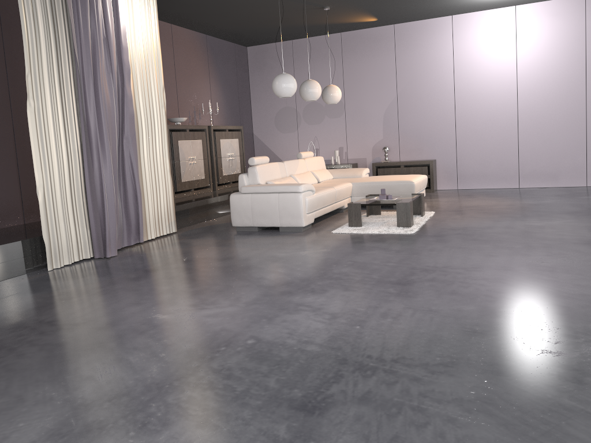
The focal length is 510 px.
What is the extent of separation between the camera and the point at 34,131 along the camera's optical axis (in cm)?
445

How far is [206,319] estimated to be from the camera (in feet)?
9.76

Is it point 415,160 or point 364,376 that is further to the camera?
point 415,160

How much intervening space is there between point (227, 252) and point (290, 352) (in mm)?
2499

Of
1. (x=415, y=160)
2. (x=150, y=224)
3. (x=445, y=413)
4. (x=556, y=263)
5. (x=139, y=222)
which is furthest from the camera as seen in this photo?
(x=415, y=160)

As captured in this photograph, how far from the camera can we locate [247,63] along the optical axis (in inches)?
408

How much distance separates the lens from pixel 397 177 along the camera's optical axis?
24.2ft

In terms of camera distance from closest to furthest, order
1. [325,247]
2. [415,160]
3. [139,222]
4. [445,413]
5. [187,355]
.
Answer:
[445,413], [187,355], [325,247], [139,222], [415,160]

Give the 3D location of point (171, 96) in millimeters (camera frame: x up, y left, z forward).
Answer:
(1572, 1962, 8062)

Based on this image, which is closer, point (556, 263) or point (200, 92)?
point (556, 263)

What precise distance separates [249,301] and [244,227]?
2.78 m

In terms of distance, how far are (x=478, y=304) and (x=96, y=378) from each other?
206 centimetres

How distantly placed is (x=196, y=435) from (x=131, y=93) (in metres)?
4.27

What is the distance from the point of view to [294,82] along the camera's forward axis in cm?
615

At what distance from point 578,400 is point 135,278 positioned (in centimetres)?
320

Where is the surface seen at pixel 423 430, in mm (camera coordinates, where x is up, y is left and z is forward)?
(-787, -429, 1715)

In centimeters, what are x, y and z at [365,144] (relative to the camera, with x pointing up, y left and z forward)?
(97, -131, 962)

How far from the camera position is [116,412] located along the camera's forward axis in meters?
1.97

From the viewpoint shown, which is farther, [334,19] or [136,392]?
[334,19]

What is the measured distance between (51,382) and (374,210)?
4.81 m

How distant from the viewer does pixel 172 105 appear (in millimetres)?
8083

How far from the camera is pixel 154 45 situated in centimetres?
592

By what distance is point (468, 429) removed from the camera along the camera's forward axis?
5.59ft
